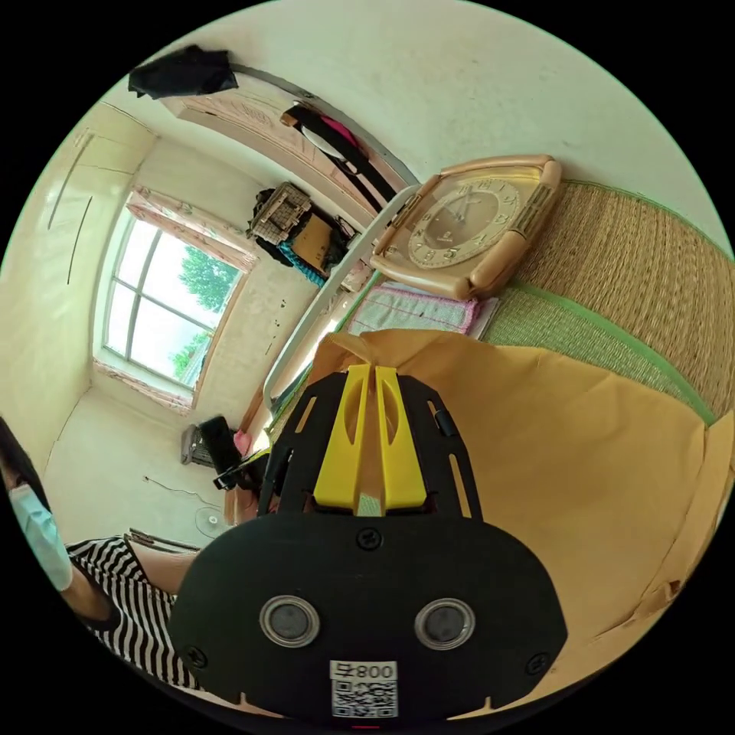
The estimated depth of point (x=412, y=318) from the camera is 45.4 cm.
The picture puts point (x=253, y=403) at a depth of 336.0 cm.
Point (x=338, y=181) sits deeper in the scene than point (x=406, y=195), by 63.0 cm.
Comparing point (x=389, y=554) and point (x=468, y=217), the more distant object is point (x=468, y=217).
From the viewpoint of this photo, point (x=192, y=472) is 284.6 cm away.
